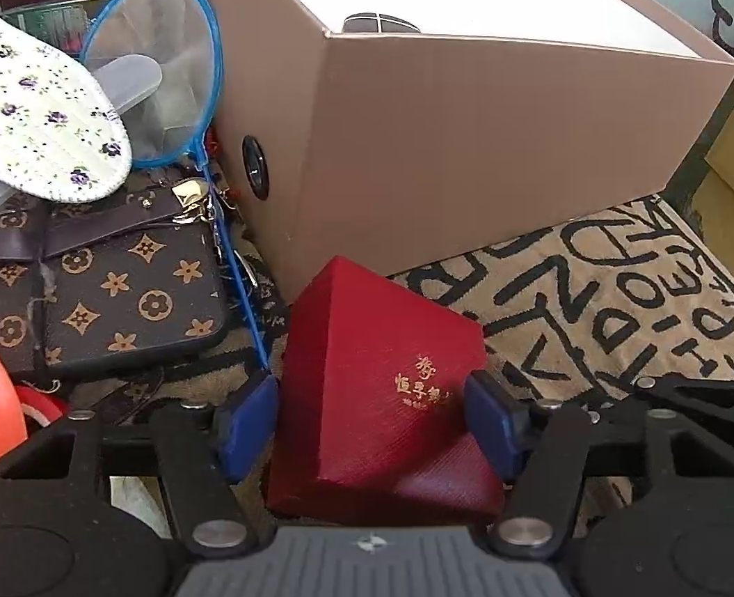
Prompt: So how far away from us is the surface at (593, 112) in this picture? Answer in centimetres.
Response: 19.5 centimetres

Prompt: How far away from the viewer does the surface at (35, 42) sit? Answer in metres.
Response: 0.190 metres

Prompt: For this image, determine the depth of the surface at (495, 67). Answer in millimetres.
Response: 146 millimetres

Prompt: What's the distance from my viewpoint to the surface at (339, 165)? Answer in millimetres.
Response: 156 millimetres

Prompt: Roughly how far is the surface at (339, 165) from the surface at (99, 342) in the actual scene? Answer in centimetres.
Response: 9.8 centimetres

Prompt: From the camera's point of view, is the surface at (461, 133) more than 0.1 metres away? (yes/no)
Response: Yes

